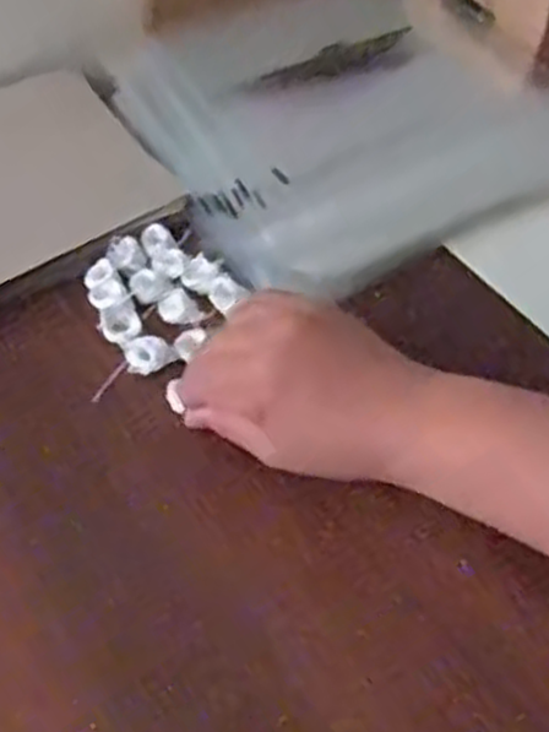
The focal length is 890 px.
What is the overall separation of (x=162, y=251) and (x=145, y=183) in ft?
0.384

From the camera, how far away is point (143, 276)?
50.3 centimetres

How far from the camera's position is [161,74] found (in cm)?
56.4

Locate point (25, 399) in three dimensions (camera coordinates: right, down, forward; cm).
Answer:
(-12.8, 1.6, 44.8)

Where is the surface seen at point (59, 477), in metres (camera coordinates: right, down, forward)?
(-0.104, 0.054, 0.422)

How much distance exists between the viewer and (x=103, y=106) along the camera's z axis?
605 millimetres

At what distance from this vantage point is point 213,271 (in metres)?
0.501

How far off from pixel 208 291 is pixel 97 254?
71mm

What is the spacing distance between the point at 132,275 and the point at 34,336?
0.214 ft

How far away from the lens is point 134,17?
60.3 centimetres

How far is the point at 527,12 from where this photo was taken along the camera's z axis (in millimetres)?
608

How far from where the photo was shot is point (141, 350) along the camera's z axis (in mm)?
459

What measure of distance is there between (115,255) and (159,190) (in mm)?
119

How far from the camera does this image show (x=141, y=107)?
0.562 metres

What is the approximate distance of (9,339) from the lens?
474mm

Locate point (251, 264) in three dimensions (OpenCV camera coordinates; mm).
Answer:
(-14, -54, 509)
